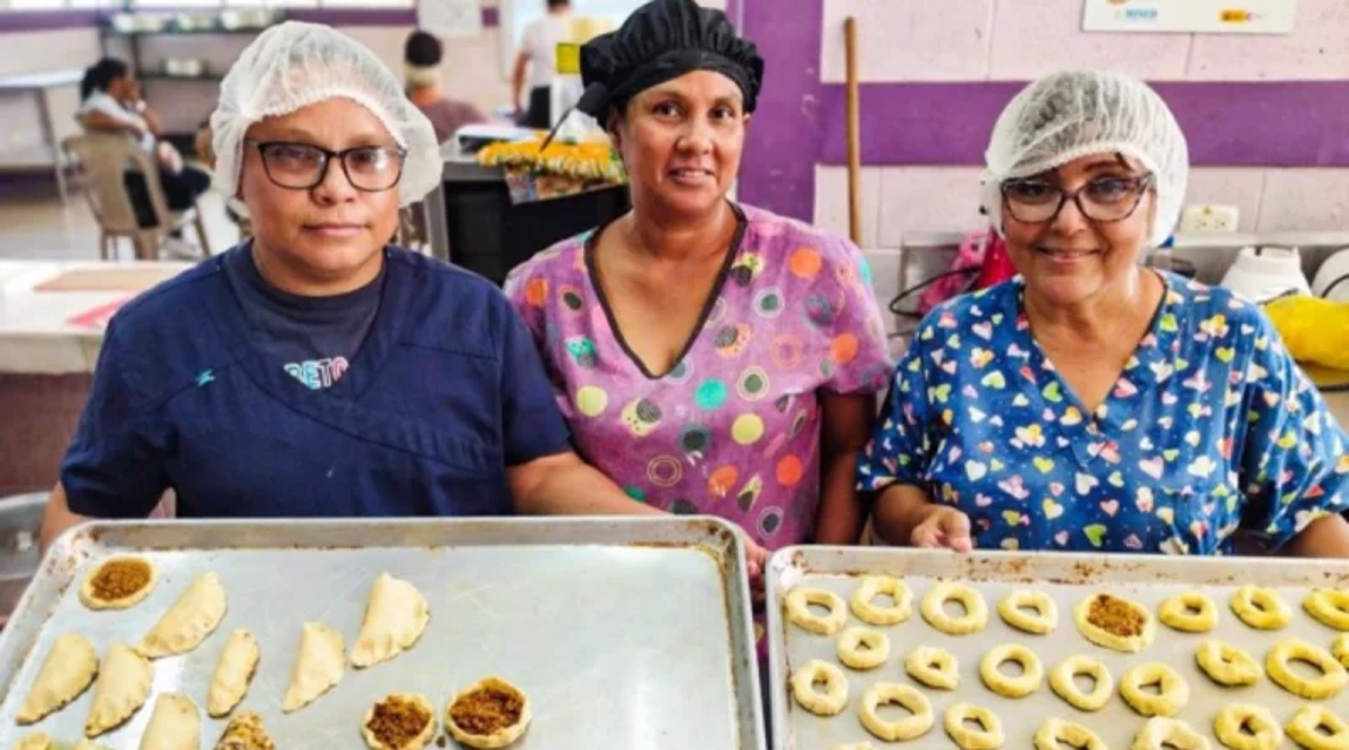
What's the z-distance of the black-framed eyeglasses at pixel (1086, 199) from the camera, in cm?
133.0 centimeters.
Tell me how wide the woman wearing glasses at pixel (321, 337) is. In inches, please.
18.2 inches.
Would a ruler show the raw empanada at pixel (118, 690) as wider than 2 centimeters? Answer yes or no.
Yes.
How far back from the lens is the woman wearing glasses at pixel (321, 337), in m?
1.293 meters.
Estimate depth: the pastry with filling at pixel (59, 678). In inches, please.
45.4 inches.
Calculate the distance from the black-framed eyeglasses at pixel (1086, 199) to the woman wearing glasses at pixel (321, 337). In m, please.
0.745 meters.
